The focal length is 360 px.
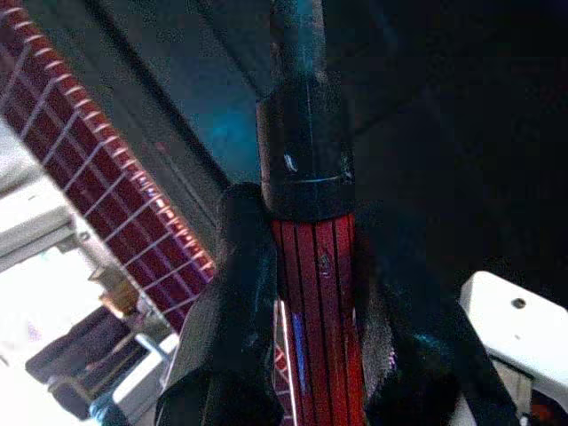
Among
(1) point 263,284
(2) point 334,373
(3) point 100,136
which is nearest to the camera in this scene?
(1) point 263,284

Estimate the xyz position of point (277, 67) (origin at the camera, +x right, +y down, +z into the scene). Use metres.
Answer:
(-0.002, -0.030, 0.075)

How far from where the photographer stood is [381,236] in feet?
0.252

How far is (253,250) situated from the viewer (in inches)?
3.04

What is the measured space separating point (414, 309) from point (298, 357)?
0.043 meters

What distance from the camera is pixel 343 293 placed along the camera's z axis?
85 mm

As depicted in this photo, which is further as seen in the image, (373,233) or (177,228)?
(177,228)

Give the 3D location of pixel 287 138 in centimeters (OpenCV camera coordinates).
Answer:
(0.0, -1.5, 7.5)

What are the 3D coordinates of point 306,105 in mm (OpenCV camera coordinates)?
(4, -21, 73)

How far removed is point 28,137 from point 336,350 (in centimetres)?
66.0

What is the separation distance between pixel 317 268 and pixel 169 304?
523mm

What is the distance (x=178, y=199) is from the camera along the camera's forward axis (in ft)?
1.744

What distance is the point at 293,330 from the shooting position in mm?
91

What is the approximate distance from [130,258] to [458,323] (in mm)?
568

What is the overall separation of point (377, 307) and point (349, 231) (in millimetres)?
19

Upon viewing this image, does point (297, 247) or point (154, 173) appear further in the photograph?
point (154, 173)

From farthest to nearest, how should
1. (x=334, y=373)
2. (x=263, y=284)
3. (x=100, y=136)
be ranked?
(x=100, y=136) → (x=334, y=373) → (x=263, y=284)

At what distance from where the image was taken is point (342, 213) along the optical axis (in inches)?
3.10

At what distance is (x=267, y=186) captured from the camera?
8.2 centimetres

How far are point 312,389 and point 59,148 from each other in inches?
23.48

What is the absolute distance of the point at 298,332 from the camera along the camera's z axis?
0.091m

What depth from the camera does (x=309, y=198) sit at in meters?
0.077
